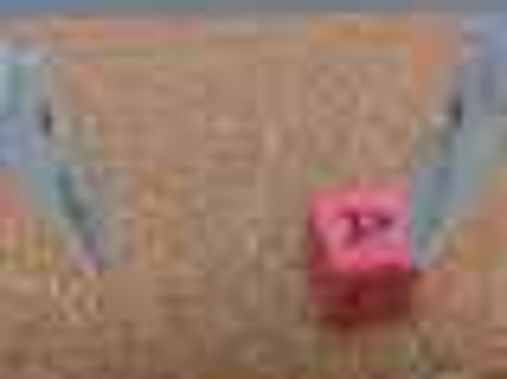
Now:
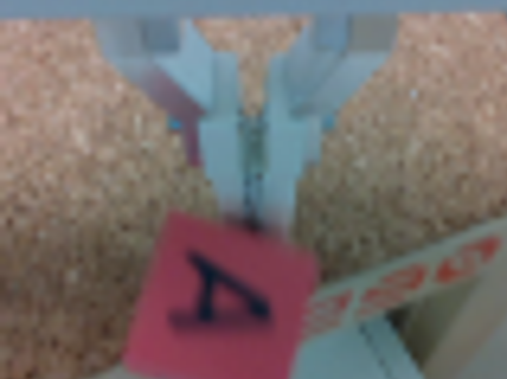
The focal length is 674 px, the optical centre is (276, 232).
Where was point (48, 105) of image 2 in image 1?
[226, 225]
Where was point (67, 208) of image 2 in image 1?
[244, 304]
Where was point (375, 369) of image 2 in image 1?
out of view
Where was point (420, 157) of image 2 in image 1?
[506, 282]
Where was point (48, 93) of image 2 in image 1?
[225, 215]
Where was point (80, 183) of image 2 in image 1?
[252, 285]
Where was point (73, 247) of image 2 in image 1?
[251, 334]
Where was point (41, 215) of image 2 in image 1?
[226, 308]
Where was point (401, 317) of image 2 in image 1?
out of view
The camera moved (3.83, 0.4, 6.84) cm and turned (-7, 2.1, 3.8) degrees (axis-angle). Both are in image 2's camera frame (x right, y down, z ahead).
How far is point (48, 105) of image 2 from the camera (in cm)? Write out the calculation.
Match in image 1: (226, 225)
Lens distortion: small
Without the rotation = (226, 225) rotated by (7, -2.1, -3.8) degrees = (197, 146)
Shift in x = 197 − 48 = 149 px
Pixels from centre = 197 − 276 = -79 px
Depth = (focal length × move right − pixels from centre × move ahead) ÷ shift = (674 × 3.83 − (-79) × 6.84) ÷ 149 = (2581.42 − (-540.36)) ÷ 149 = 3121.78 ÷ 149 = 21.0 cm
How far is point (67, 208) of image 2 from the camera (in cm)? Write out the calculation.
Match in image 1: (244, 304)
Lens distortion: small
Without the rotation = (244, 304) rotated by (7, -2.1, -3.8) degrees = (222, 224)
Shift in x = 222 − 67 = 155 px
Pixels from centre = 222 − 276 = -54 px
Depth = (focal length × move right − pixels from centre × move ahead) ÷ shift = (674 × 3.83 − (-54) × 6.84) ÷ 155 = (2581.42 − (-369.36)) ÷ 155 = 2950.78 ÷ 155 = 19.0 cm
